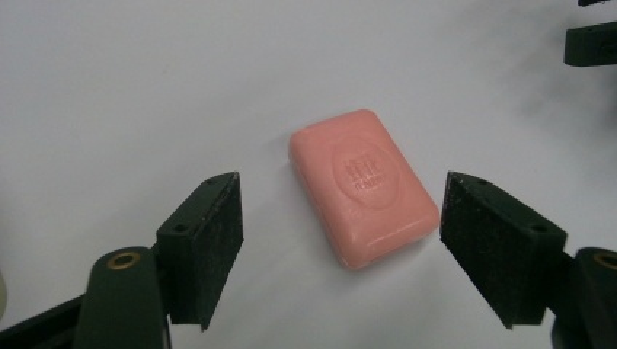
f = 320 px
Q1. Given the spot at pixel column 521, row 240 and the pink soap bar seen at column 361, row 186, return the one farther from the camera.
A1. the pink soap bar seen at column 361, row 186

Q2. Okay, how far behind the spot at pixel column 285, row 191 does the spot at pixel column 248, row 19 sit? (in cm)
A2. around 6.4 centimeters

Q3. What's the depth to the spot at pixel column 128, row 93? (in cm)
A3. around 20.3 centimeters

Q4. Looking at this photo, what's the depth of the spot at pixel column 495, row 207? (in cm)
A4. around 7.8 centimeters

Q5. What is the distance between the pink soap bar seen at column 361, row 186 and the spot at pixel column 285, row 191, measured point to point? (in cm)
A5. around 4.7 centimeters

Q6. Assess if the spot at pixel column 223, row 197 is at a larger distance from the camera than the spot at pixel column 344, row 252.
A6. no

Q7. Could you work out the distance between the spot at pixel column 248, row 19 and the spot at pixel column 344, row 252? (in cm)
A7. around 19.6 centimeters

Q8. What's the straight distance from the spot at pixel column 128, row 93 over to the spot at pixel column 495, row 207? (in cm)
A8. around 21.4 centimeters

